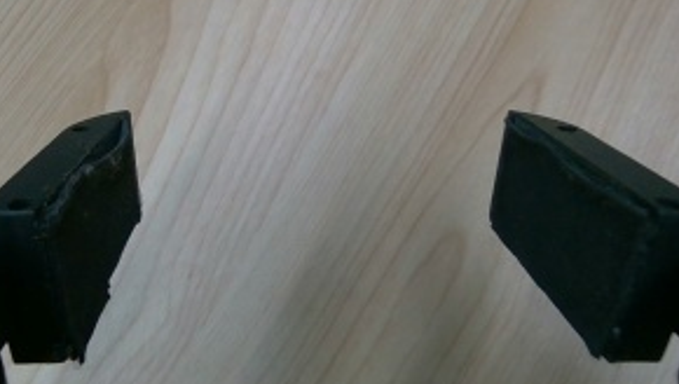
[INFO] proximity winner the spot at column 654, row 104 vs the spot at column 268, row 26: spot at column 654, row 104
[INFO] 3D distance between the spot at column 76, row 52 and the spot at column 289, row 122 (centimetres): 8.8
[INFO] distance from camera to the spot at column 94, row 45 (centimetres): 17.1
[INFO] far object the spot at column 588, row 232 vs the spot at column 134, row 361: spot at column 134, row 361
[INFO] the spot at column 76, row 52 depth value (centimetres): 17.1
